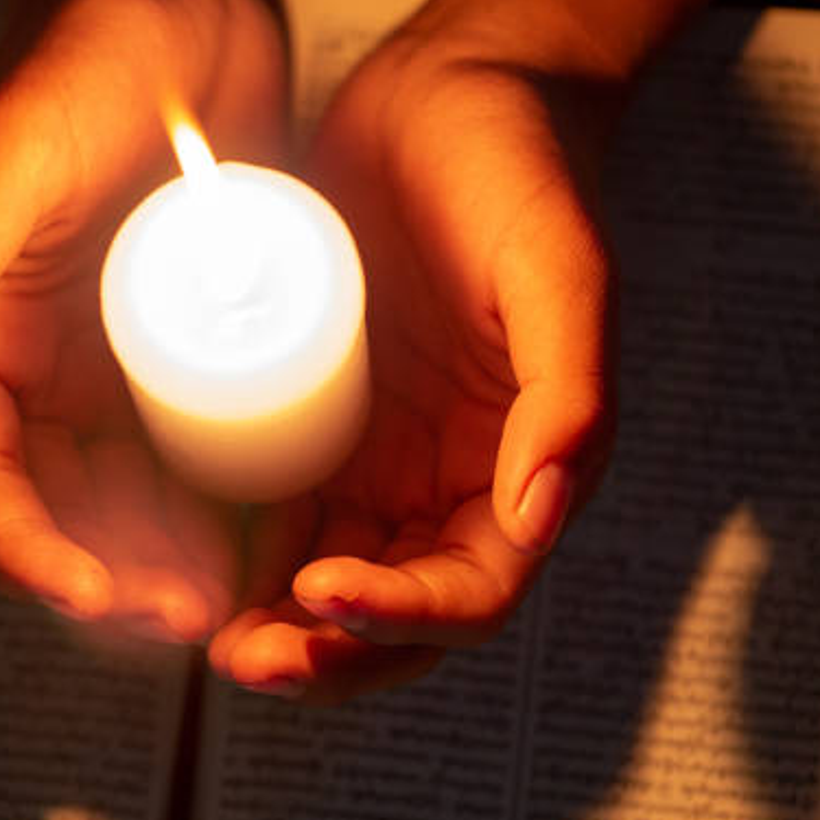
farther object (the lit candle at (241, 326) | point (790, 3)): point (790, 3)
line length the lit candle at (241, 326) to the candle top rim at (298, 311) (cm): 1
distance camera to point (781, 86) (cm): 41
